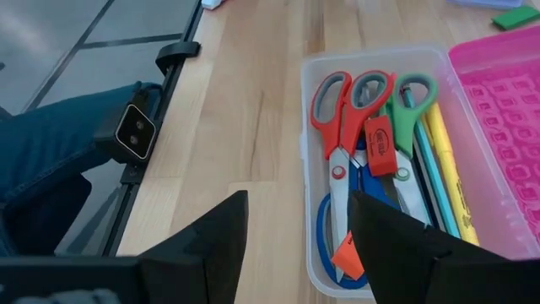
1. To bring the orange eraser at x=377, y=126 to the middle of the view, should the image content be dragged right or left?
Left.
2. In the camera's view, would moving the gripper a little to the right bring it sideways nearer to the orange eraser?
Yes.
